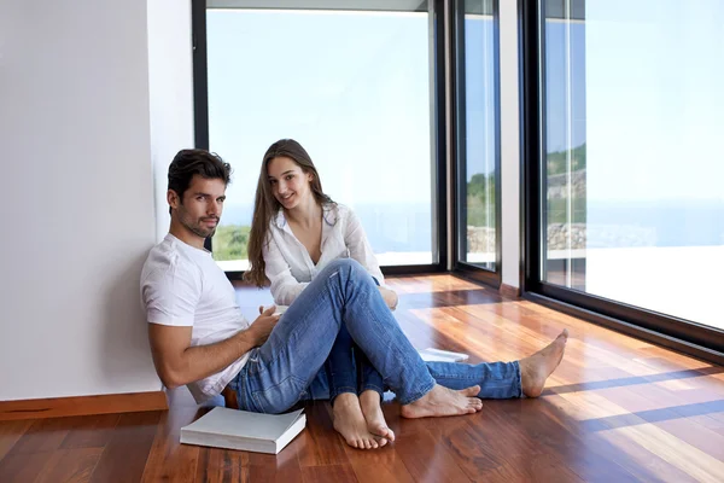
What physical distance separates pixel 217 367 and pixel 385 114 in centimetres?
430

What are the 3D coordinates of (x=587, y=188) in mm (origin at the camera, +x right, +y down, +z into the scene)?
(1187, -277, 3646)

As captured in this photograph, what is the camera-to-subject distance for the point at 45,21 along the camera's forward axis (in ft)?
6.63

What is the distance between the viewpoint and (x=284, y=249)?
244cm

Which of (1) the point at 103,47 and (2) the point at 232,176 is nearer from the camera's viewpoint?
(1) the point at 103,47

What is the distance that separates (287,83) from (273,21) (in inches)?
20.4

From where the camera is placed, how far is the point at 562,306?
12.2 feet

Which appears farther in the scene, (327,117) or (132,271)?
(327,117)

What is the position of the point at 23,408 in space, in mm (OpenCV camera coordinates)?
(-1007, 497, 2057)

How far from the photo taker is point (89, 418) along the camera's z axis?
2055 millimetres

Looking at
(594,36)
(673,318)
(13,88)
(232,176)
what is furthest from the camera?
(232,176)

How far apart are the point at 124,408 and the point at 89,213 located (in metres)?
0.60

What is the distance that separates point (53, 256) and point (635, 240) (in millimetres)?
2529

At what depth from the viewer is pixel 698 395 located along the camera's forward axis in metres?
2.14

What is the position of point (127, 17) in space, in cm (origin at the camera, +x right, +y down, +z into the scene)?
(-71, -67, 208)

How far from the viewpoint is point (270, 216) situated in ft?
8.12

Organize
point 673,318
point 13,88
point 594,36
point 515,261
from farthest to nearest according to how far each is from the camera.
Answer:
1. point 515,261
2. point 594,36
3. point 673,318
4. point 13,88

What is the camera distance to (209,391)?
6.38 feet

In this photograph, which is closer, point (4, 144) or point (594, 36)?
point (4, 144)

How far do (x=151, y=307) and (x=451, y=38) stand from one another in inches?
177

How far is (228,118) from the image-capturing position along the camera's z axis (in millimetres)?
5648

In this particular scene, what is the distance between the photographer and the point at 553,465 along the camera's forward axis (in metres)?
1.60

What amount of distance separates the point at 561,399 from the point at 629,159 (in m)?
1.58
